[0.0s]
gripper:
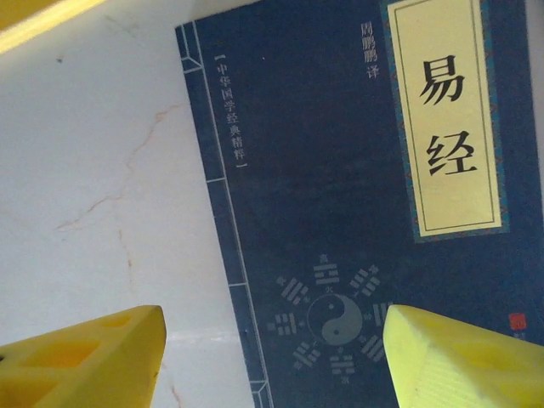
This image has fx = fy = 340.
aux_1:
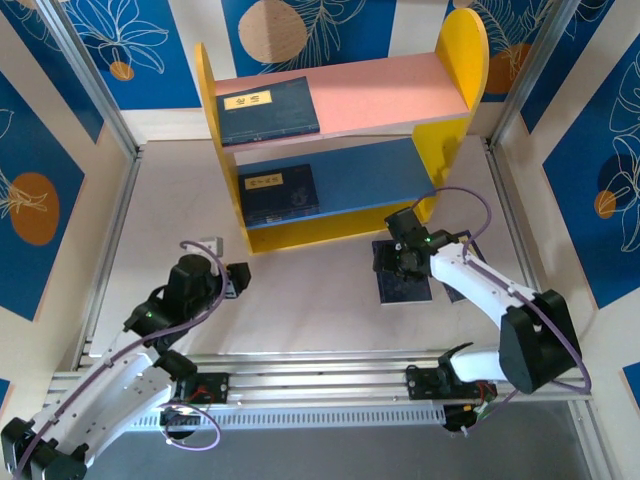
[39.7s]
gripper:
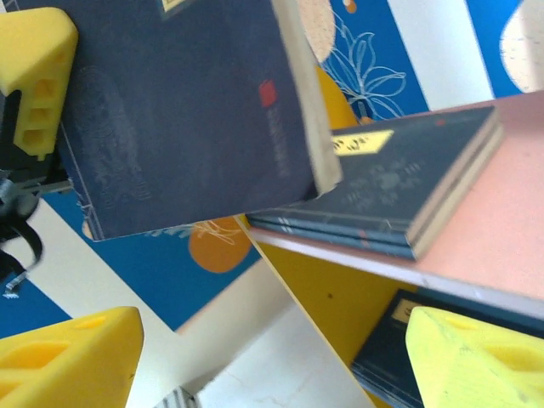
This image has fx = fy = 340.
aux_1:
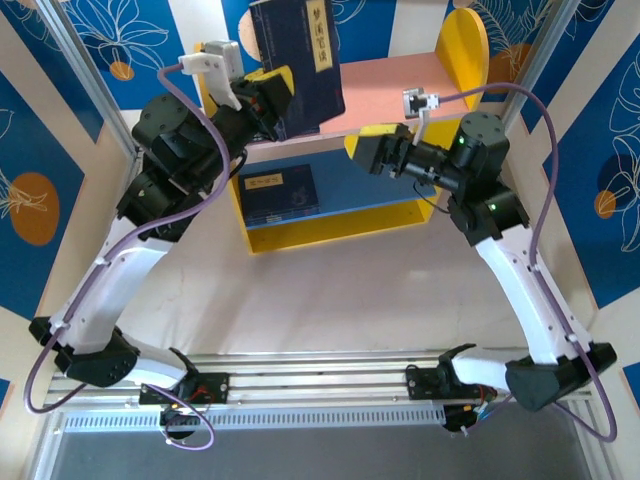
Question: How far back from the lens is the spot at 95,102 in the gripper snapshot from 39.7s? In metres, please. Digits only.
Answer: 0.145

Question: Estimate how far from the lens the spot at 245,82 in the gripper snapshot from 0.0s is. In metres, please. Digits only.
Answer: 0.141

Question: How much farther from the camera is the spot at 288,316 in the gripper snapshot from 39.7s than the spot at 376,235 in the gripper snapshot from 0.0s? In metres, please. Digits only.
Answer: 0.682

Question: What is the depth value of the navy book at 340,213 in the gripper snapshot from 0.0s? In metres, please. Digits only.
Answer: 0.142

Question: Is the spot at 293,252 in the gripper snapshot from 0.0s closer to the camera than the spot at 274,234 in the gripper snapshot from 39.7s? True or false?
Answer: true

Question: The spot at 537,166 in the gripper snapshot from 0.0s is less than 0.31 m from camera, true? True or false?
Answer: true

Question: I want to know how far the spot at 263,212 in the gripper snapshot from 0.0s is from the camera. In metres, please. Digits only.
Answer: 0.148

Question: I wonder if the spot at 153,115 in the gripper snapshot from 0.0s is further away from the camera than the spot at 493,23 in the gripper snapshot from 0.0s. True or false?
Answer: true

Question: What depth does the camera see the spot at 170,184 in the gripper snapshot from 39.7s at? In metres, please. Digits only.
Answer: 0.136

